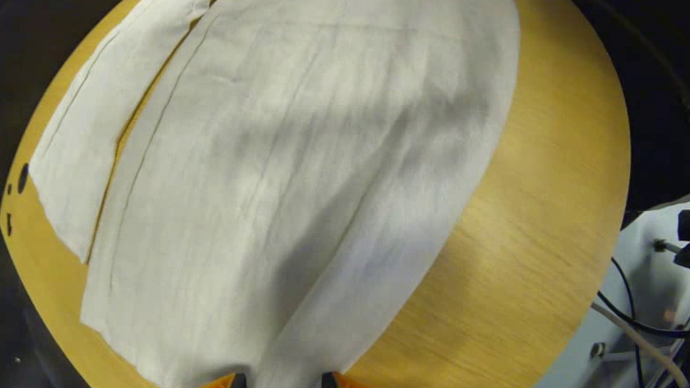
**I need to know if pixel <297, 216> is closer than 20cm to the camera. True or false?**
True.

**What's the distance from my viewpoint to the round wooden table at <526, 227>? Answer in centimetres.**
Roughly 13.2cm from the viewpoint.

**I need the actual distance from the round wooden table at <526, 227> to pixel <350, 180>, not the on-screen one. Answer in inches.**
Roughly 3.8in.

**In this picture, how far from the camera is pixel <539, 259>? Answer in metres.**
Close to 0.127m.

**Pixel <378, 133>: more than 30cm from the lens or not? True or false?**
False.

